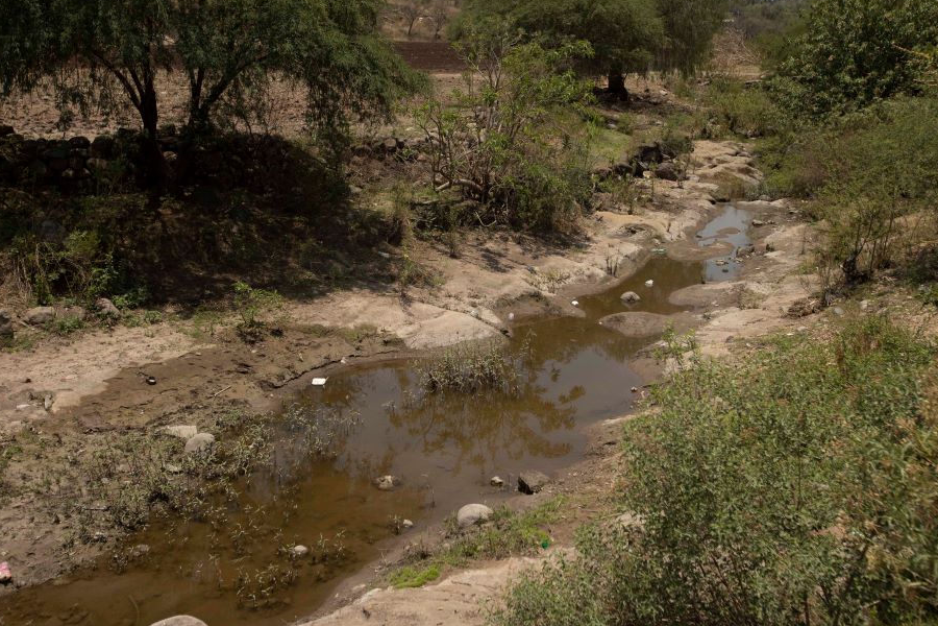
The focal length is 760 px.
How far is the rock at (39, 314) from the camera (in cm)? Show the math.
Opposite edges: (23, 318), (56, 312)
True size ~ 37.0 cm
Apparent size = sqrt((56 - 23)**2 + (318 - 312)**2) = 34 px
Distance = focal length * true size / apparent size = 760 * 37.0 / 34 = 827.1 cm
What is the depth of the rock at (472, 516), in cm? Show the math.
Opposite edges: (456, 519), (492, 510)
True size ~ 31.3 cm
Apparent size = sqrt((492 - 456)**2 + (519 - 510)**2) = 37 px
Distance = focal length * true size / apparent size = 760 * 31.3 / 37 = 642.9 cm
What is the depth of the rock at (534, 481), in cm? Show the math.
Opposite edges: (516, 480), (549, 480)
True size ~ 29.4 cm
Apparent size = 549 - 516 = 33 px
Distance = focal length * true size / apparent size = 760 * 29.4 / 33 = 677.1 cm
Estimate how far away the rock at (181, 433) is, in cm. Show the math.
Opposite edges: (160, 431), (198, 431)
True size ~ 35.8 cm
Apparent size = 198 - 160 = 38 px
Distance = focal length * true size / apparent size = 760 * 35.8 / 38 = 716.0 cm
